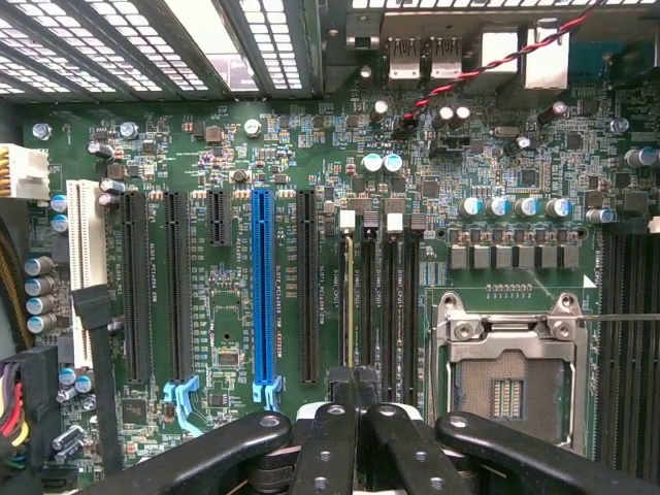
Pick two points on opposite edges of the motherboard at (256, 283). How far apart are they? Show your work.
Actual span ~ 27.0 cm
Opposite edges: (49, 296), (602, 263)
Span in pixels = sqrt((602 - 49)**2 + (296 - 263)**2) = 554 px
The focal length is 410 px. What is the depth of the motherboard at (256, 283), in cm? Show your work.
Distance from the camera = focal length * actual span / span in pixels = 410 * 27.0 / 554 = 20.0 cm
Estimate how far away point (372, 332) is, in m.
0.195
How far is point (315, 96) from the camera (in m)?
0.189
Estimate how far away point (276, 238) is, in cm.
19.5
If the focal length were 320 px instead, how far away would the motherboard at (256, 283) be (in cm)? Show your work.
Distance from the camera = focal length * actual span / span in pixels = 320 * 27.0 / 554 = 15.6 cm
